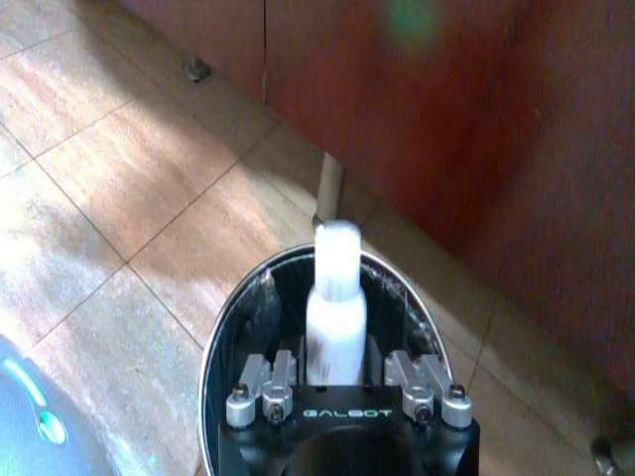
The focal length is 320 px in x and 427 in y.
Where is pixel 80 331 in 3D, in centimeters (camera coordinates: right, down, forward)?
(-40.3, 10.7, 53.2)

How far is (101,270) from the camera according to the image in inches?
22.94

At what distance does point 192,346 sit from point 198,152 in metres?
0.348

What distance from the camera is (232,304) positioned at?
0.314m

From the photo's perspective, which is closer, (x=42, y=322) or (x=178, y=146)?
(x=42, y=322)

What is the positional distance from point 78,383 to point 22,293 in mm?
171

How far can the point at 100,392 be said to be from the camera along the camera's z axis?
1.634ft

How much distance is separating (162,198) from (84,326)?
0.748 feet

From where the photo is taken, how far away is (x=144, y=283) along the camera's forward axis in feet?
1.919

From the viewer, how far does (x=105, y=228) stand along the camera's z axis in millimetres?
617

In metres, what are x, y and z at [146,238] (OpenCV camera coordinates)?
(-0.342, -0.011, 0.623)

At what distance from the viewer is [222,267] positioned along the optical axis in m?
0.620

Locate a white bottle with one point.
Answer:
[334,302]

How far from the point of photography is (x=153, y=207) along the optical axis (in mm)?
653

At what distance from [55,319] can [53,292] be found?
0.138ft

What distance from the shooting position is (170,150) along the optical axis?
719mm
